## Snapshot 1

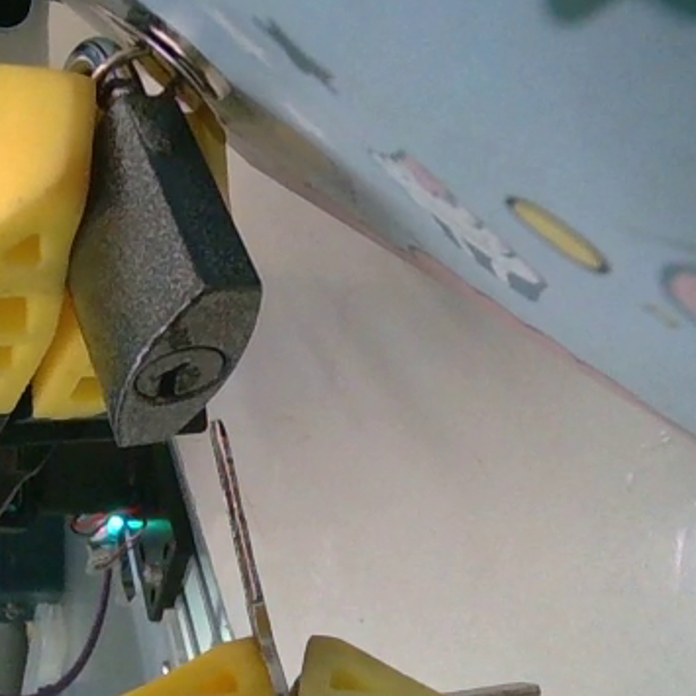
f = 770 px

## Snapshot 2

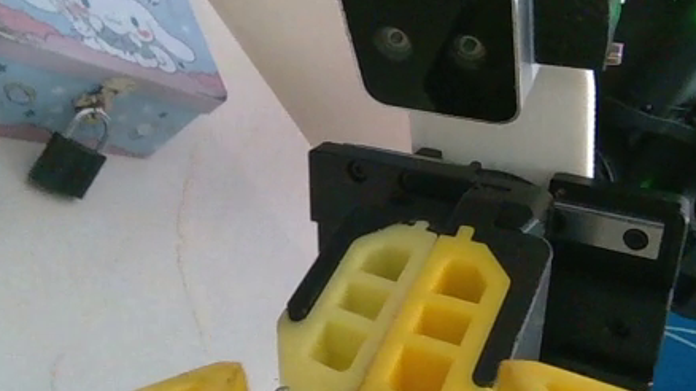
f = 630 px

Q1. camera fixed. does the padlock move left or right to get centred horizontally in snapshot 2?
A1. Right.

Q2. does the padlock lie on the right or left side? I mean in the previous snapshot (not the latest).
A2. Left.

